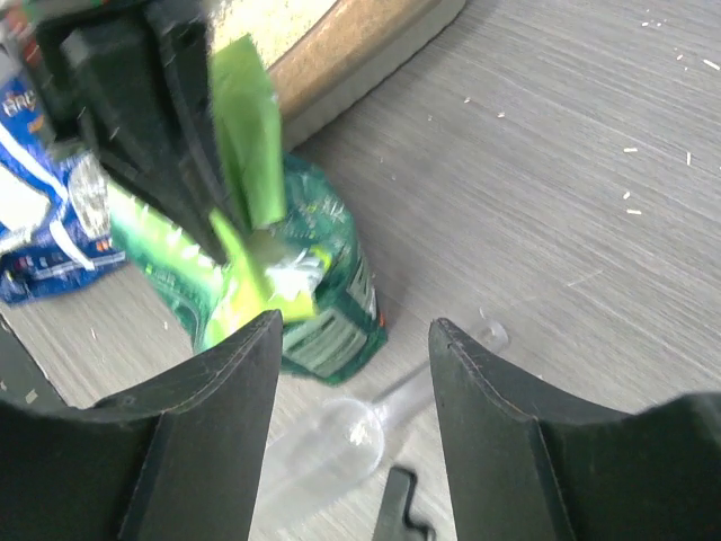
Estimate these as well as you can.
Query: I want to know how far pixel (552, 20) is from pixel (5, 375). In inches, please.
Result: approx 25.7 inches
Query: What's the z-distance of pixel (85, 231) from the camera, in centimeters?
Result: It's 42.7 centimeters away.
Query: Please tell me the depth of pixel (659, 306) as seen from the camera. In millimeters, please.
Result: About 317 millimeters.
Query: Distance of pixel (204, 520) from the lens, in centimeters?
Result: The depth is 8.1 centimeters.
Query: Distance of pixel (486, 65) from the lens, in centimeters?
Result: The camera is 40.0 centimeters from pixel (486, 65).
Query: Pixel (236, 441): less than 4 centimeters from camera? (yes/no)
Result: No
